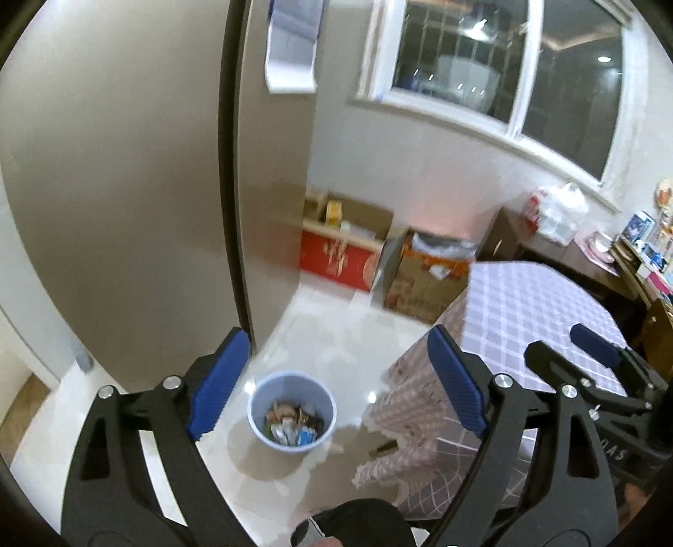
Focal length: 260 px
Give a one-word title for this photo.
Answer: Indoors
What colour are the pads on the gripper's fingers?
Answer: Dark blue
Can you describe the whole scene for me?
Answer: A gripper with black arms reaches into a room with a shiny pale floor, where a round tub holding some rubbish sits in the middle. A tall metallic appliance stands on the left, with cardboard boxes against the wall behind. On the right there is a table with a checked cloth, and a white-framed window is above.
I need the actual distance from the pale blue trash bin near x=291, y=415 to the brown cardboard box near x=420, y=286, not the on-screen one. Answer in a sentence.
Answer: The distance from the pale blue trash bin near x=291, y=415 to the brown cardboard box near x=420, y=286 is 79.1cm.
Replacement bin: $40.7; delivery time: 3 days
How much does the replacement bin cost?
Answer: The replacement bin costs $40.7.
